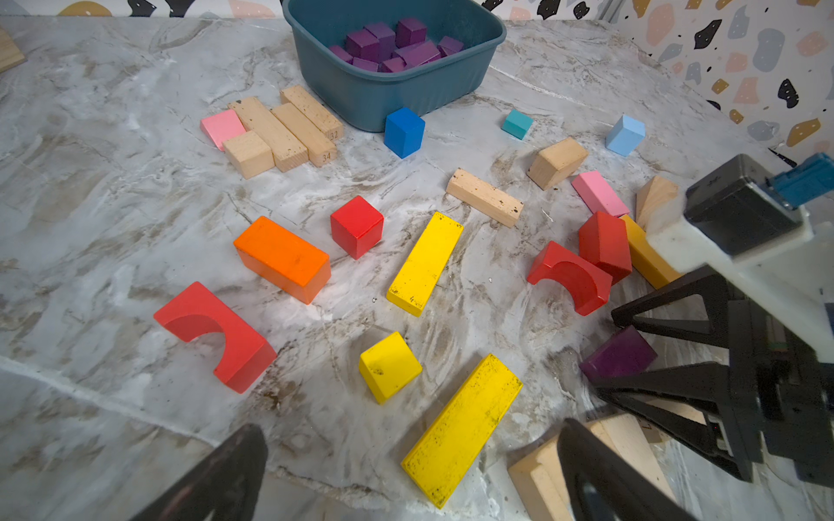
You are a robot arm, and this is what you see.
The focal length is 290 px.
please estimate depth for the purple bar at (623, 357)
about 222 millimetres
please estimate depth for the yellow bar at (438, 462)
about 165 millimetres
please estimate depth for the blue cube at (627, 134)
about 366 millimetres
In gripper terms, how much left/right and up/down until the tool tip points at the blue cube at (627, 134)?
right by 269 millimetres, up by 63 millimetres
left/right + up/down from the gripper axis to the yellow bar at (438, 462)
right by 15 millimetres, down by 78 millimetres
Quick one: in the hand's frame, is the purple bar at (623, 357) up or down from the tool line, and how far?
down by 68 millimetres
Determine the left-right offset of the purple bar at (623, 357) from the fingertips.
right by 161 millimetres
